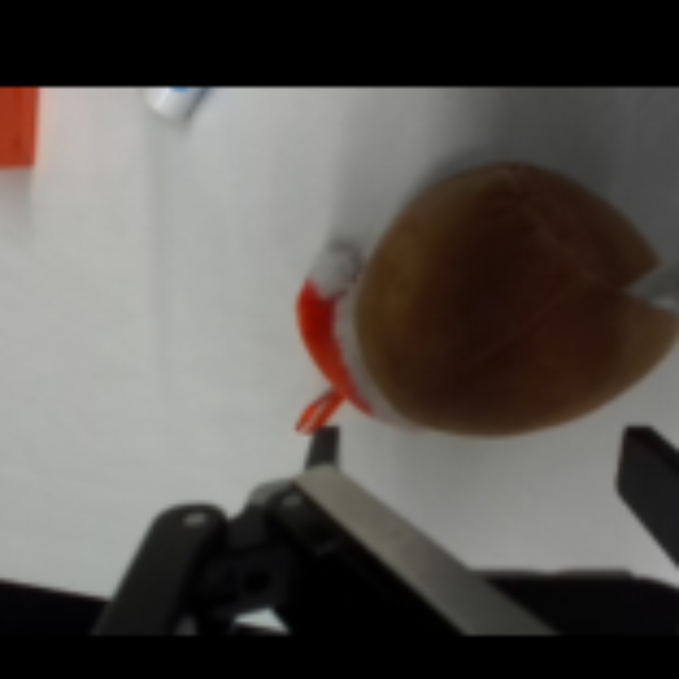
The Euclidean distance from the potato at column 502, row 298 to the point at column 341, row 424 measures 14 centimetres.
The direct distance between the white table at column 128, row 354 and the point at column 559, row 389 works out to 21 centimetres.
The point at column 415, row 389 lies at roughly 17 centimetres from the camera.
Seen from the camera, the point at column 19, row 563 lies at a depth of 34 centimetres.
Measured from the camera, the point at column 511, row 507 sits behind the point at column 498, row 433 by 9 centimetres.
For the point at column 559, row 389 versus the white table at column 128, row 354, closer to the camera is the point at column 559, row 389.
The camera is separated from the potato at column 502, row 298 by 15 centimetres.
